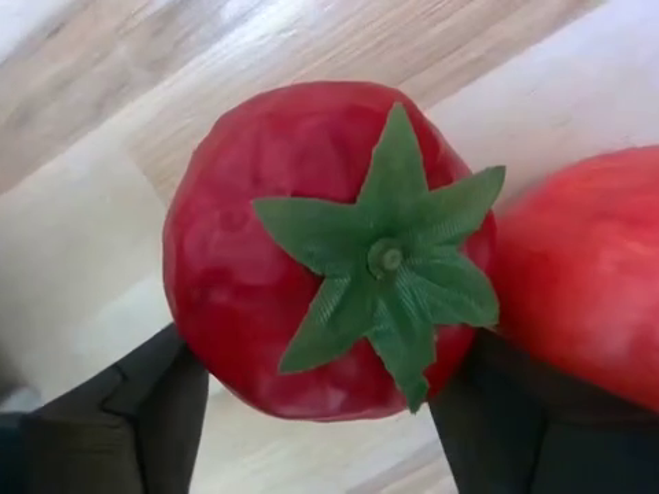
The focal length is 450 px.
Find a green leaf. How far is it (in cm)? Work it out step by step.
Pixel: (338, 321)
Edges: (312, 368), (362, 275)
Apparent span = sqrt((362 - 312)^2 + (368 - 275)^2) = 106 px
Actual span ≈ 1.6 cm
Depth = focal length * actual span / apparent span = 450 * 1.6 / 106 = 6.8 cm
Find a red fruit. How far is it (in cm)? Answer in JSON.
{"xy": [597, 280], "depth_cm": 7.5}
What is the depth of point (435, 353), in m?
0.071
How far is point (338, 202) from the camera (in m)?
0.068
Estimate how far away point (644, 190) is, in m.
0.082
